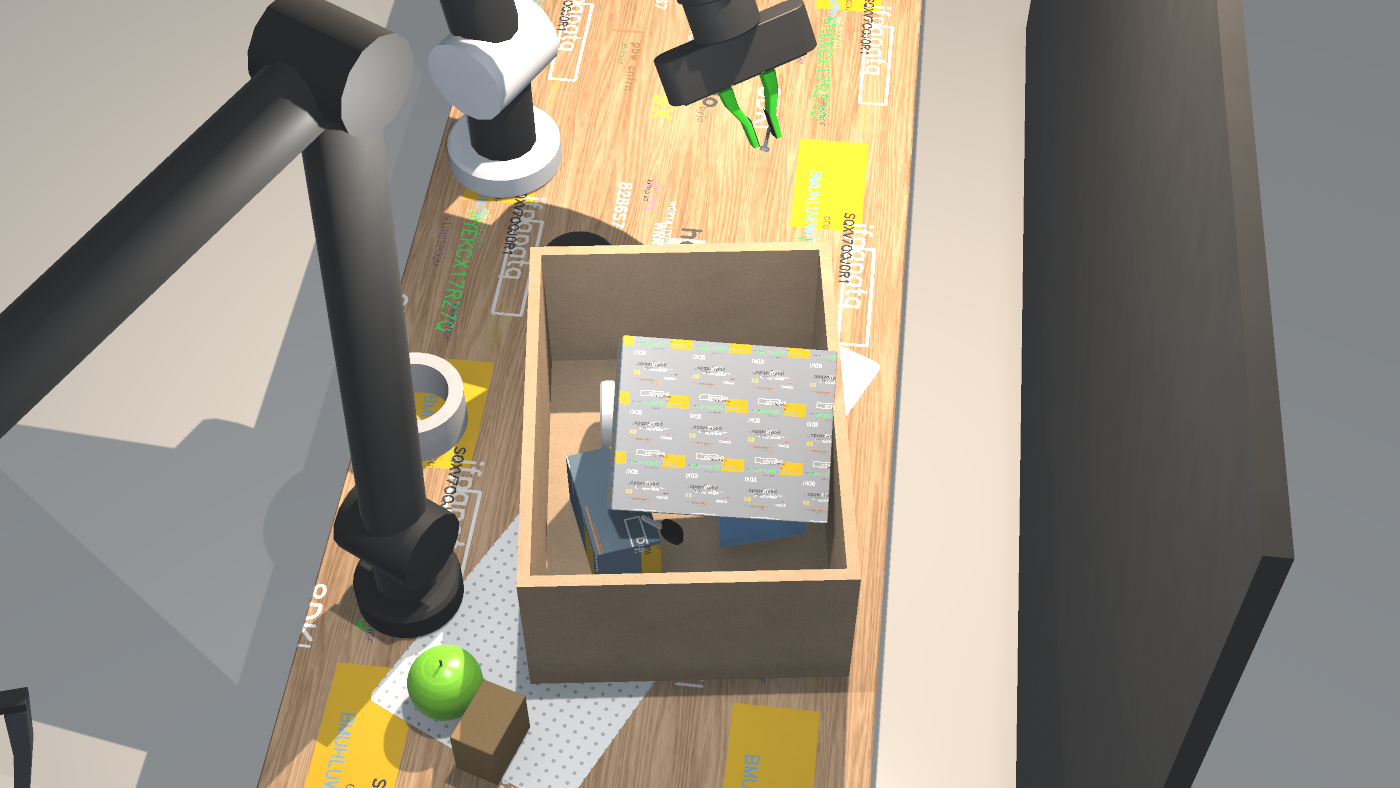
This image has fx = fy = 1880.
How far from the key seen at (667, 529) is the point at (1011, 729), in m? Roughly is fine. About 0.9 m.
How far does the point at (1011, 729) lie from the point of view of this shot, in m? Roughly is fine. About 2.5 m.
Compute the depth of the key seen at (667, 529) in camera coordinates. Report lengths in m. Roughly is fine. About 1.8 m.
